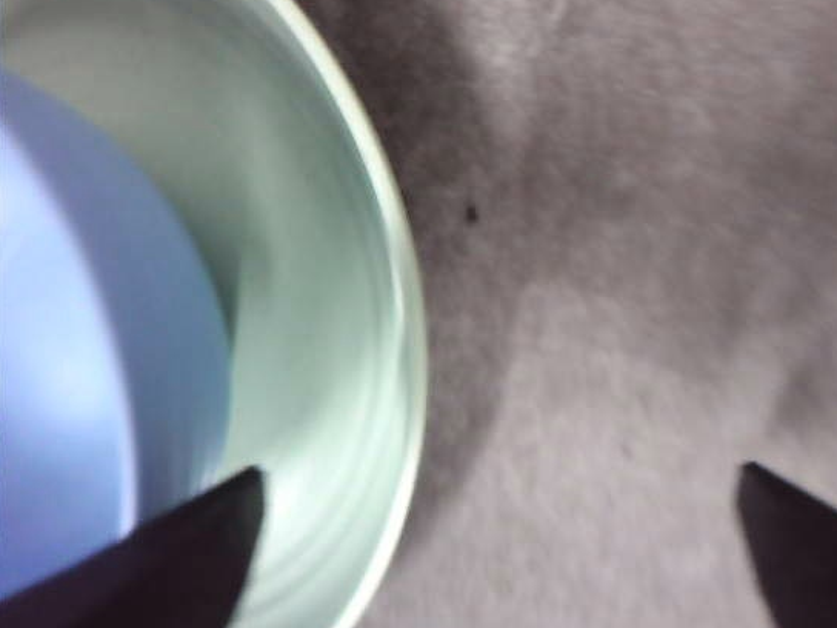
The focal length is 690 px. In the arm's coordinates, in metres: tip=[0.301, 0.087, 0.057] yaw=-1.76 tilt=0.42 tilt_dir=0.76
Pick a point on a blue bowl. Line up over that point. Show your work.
Blue bowl: at (113, 344)
Going straight down, the gripper lands at: (549, 440)
Gap right in the picture ≈ -0.048 m
Gap up in the picture ≈ 0.028 m
Picture right, in the arm's axes = (cos(yaw), sin(yaw)) = (cos(-1.76), sin(-1.76)) = (-0.188, -0.982)
Picture up, in the arm's axes = (-sin(yaw), cos(yaw)) = (0.982, -0.188)
Move = gap right × picture right + gap up × picture up = -0.048 × (-0.188, -0.982) + 0.028 × (0.982, -0.188) = (0.037, 0.042) m
New position = tip + move = (0.301, 0.087) + (0.037, 0.042) = (0.338, 0.129) m
Length of the move = √(0.037² + 0.042²) = 0.056 m
Already lined up (within 0.02 m)? 0.056 ≥ 0.02, so no
